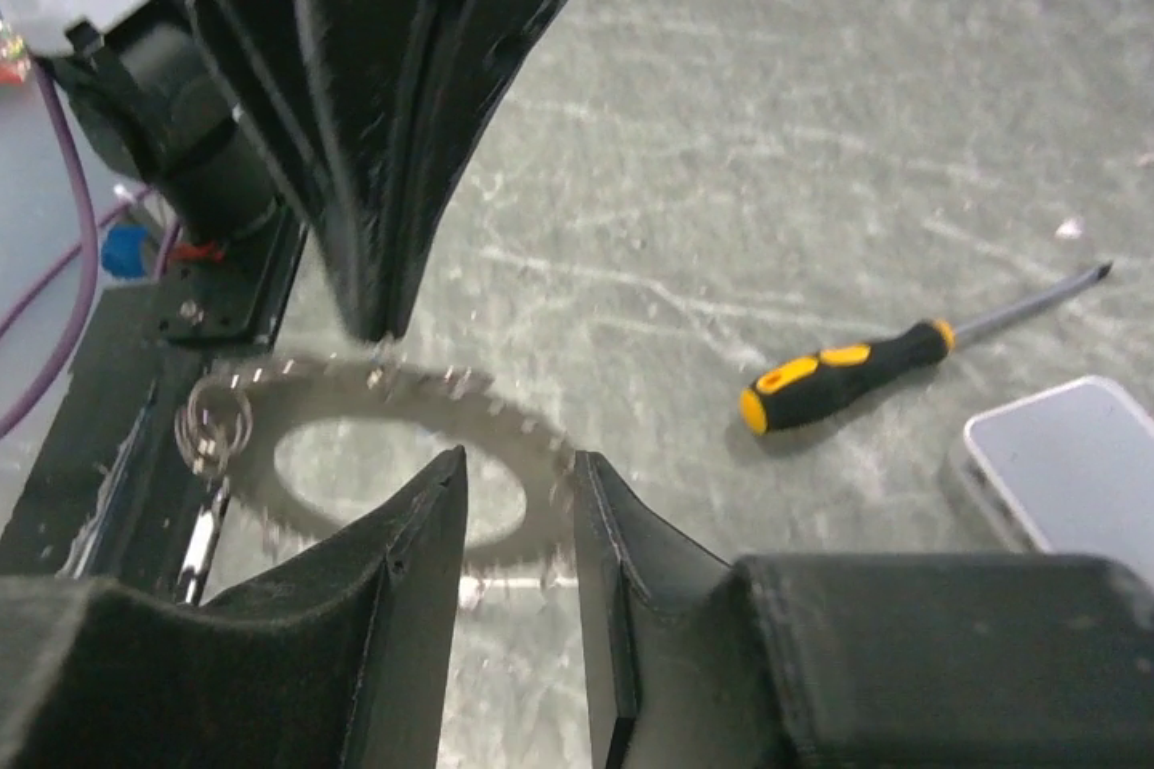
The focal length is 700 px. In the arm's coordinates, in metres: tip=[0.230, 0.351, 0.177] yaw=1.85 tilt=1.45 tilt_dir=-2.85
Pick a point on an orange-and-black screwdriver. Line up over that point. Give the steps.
Orange-and-black screwdriver: at (816, 385)
Going straight down, the gripper lands at: (592, 645)
Gap right in the picture: about 0.104 m
Gap up in the picture: about 0.099 m
Picture right, in the arm's axes = (cos(yaw), sin(yaw)) = (cos(1.85), sin(1.85)) = (-0.276, 0.961)
Picture up, in the arm's axes = (-sin(yaw), cos(yaw)) = (-0.961, -0.276)
Move = gap right * picture right + gap up * picture up = 0.104 * (-0.276, 0.961) + 0.099 * (-0.961, -0.276) = (-0.124, 0.073) m
Target = tip + move = (0.230, 0.351) + (-0.124, 0.073) = (0.106, 0.424) m
Distance to move = sqrt((-0.124)^2 + 0.073^2) = 0.144 m
Already lined up (within 0.02 m)? 0.144 >= 0.02, so no
